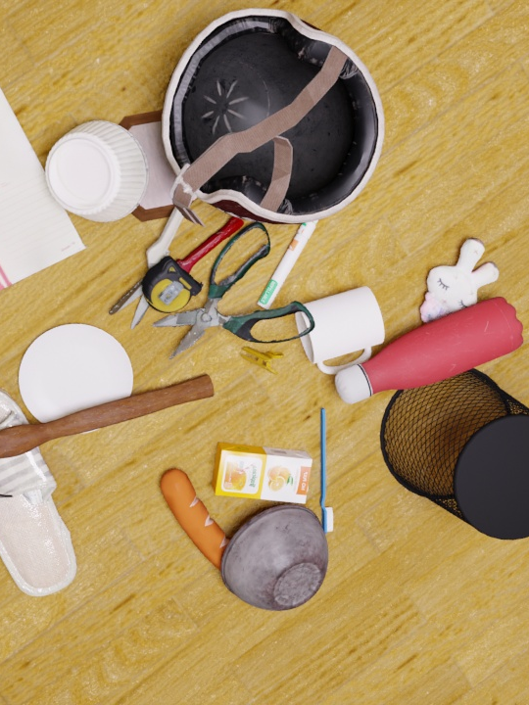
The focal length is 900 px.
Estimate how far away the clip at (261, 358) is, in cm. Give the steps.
Opposite edges: (243, 346), (279, 358)
Real span parallel to the image plane ~ 4.7 cm
Apparent span = sqrt((279 - 243)**2 + (358 - 346)**2) = 38 px
Depth = focal length * real span / apparent span = 900 * 4.7 / 38 = 111.3 cm
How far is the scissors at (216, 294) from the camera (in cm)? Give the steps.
Opposite edges: (260, 223), (171, 357)
Real span parallel to the image plane ~ 19.5 cm
Apparent span = sqrt((260 - 171)**2 + (357 - 223)**2) = 161 px
Depth = focal length * real span / apparent span = 900 * 19.5 / 161 = 109.0 cm
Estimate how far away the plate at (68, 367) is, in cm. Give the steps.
Opposite edges: (19, 390), (128, 355)
Real span parallel to the image plane ~ 13.9 cm
Apparent span = sqrt((128 - 19)**2 + (390 - 355)**2) = 114 px
Depth = focal length * real span / apparent span = 900 * 13.9 / 114 = 109.7 cm
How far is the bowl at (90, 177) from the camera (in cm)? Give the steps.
Opposite edges: (44, 170), (147, 170)
Real span parallel to the image plane ~ 11.6 cm
Apparent span = 147 - 44 = 103 px
Depth = focal length * real span / apparent span = 900 * 11.6 / 103 = 101.4 cm
